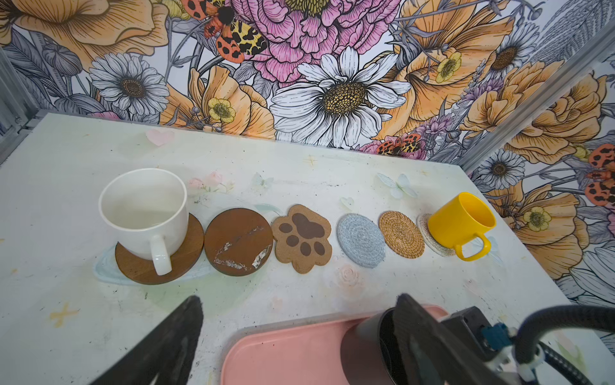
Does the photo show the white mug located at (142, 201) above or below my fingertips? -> above
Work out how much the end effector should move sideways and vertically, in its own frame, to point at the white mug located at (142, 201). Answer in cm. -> left by 20.2 and down by 5.5
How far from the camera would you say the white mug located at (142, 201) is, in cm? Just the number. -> 28.1
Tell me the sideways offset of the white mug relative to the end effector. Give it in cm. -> left by 20.2
